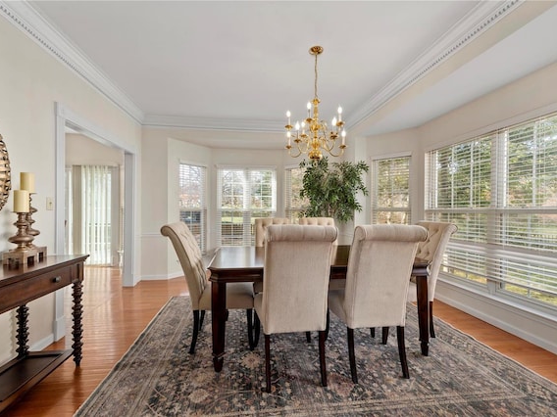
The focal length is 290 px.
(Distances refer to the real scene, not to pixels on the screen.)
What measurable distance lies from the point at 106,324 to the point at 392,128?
4440 millimetres

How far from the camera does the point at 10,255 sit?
1.79 m

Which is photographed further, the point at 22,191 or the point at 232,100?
the point at 232,100

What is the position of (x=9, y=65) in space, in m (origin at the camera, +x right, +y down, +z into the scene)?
(-1.96, -1.05, 2.07)

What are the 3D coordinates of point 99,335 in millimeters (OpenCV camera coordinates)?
(-1673, 1186, 2655)

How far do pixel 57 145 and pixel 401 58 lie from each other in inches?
133

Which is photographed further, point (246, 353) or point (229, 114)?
point (229, 114)

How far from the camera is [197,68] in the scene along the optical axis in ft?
10.1

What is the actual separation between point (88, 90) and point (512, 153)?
14.8 ft

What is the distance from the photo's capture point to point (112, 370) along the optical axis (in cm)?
207

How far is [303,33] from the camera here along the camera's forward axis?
2.47 meters

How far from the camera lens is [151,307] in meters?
3.39

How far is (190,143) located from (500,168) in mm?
4493

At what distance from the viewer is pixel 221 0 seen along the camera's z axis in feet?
6.87

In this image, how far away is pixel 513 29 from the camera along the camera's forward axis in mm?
2030

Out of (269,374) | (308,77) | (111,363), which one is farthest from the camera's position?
(308,77)

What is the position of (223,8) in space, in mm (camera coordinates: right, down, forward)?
(-423, -1525, 2173)

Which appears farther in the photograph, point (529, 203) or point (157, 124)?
point (157, 124)

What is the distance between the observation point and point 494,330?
2.83 metres

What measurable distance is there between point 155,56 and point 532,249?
4050 millimetres

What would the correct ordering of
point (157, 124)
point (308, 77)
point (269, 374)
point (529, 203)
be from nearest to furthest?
1. point (269, 374)
2. point (529, 203)
3. point (308, 77)
4. point (157, 124)

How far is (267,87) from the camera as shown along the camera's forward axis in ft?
11.7

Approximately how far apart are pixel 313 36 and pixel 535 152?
90.2 inches
